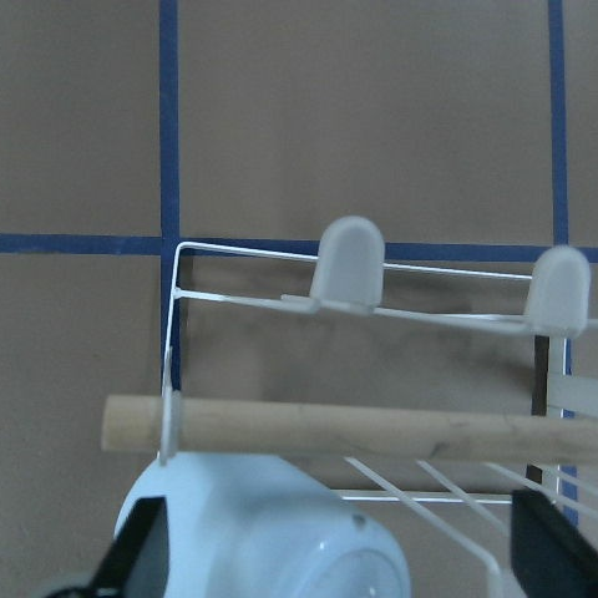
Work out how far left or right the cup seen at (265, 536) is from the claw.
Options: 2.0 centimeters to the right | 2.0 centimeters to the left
2.0 centimeters to the left
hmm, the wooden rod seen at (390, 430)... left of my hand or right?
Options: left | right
right
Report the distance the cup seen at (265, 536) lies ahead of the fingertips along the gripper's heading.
1.6 centimeters
